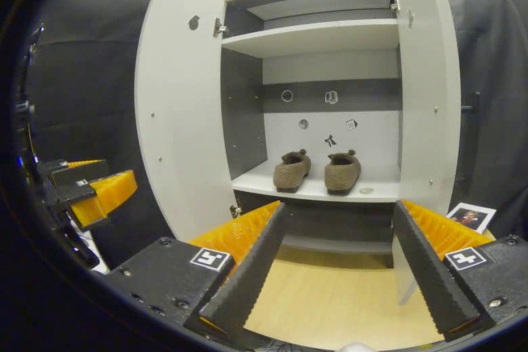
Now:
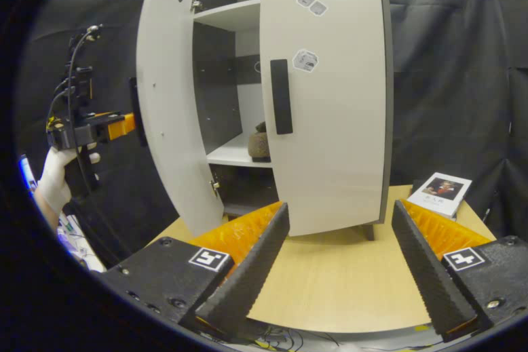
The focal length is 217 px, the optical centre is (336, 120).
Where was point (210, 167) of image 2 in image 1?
[234, 193]
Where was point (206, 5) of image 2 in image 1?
[233, 31]
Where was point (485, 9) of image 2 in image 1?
[510, 32]
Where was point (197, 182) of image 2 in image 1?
[219, 207]
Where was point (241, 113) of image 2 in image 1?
[267, 141]
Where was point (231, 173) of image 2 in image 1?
[255, 201]
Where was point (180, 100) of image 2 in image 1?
[206, 126]
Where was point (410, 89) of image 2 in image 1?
hidden
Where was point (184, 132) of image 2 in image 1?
[208, 158]
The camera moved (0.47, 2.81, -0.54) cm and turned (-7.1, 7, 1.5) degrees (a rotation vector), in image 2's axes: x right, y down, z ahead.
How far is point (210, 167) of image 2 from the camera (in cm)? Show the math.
Match in image 1: (234, 193)
Lens distortion: too large to triangulate
Depth ≈ 54.1 cm
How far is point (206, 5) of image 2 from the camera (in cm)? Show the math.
Match in image 1: (233, 31)
Lens distortion: too large to triangulate
Depth ≈ 46.4 cm
